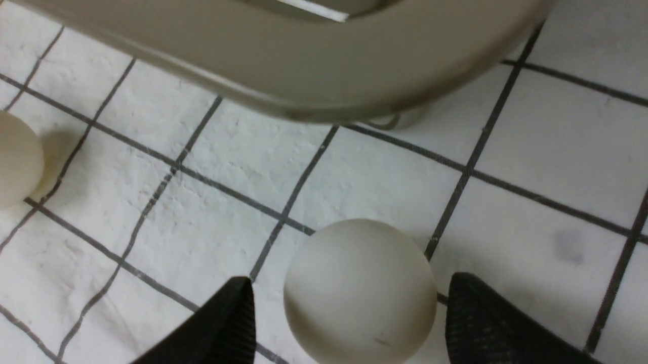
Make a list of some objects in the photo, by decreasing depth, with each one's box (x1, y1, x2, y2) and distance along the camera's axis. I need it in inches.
white ball: [0, 111, 45, 210], 6.6 in
white ball: [284, 219, 436, 364], 4.2 in

